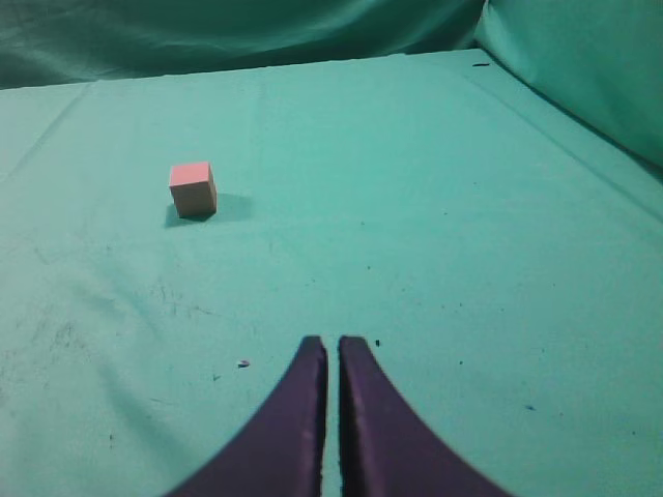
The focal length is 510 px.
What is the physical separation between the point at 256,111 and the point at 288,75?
0.329 feet

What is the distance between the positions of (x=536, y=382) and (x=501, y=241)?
0.383 ft

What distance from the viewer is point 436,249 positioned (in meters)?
0.362

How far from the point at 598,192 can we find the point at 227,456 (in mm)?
402

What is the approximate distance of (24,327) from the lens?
1.087 feet

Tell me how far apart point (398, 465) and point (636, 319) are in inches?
11.33

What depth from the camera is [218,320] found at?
0.324m

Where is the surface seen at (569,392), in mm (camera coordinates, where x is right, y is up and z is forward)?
(122, -85, 266)

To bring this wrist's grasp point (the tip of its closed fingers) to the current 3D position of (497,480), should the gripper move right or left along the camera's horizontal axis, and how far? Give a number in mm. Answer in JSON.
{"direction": "right", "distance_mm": 76}

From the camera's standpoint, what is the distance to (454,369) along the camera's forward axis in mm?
283

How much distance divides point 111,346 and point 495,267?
0.251m

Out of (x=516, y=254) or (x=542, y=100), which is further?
(x=542, y=100)

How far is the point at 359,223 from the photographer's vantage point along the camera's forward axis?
1.287 feet

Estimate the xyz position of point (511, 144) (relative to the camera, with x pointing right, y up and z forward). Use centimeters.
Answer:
(16.3, 7.8, 46.8)

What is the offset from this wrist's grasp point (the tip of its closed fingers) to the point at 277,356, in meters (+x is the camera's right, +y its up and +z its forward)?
(-0.032, -0.049, 0.177)

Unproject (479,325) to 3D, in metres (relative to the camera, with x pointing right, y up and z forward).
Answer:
(0.087, -0.057, 0.305)

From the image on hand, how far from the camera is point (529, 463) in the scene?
0.239 metres

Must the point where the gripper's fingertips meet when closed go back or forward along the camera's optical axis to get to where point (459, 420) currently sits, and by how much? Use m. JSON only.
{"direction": "forward", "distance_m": 0.137}

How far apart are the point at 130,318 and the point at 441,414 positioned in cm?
20.3

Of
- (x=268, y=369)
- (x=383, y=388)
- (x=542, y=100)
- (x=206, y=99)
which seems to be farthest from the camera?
(x=206, y=99)

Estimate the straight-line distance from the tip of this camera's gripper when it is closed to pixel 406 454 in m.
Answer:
0.051

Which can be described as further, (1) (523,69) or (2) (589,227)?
(1) (523,69)

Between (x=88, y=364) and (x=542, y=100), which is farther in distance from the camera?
(x=542, y=100)

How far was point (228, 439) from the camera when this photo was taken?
0.259 meters

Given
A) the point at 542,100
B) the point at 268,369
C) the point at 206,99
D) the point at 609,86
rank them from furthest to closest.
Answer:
the point at 206,99
the point at 542,100
the point at 609,86
the point at 268,369

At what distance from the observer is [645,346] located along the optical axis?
28.5 cm

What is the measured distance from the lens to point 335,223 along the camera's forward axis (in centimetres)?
39.5
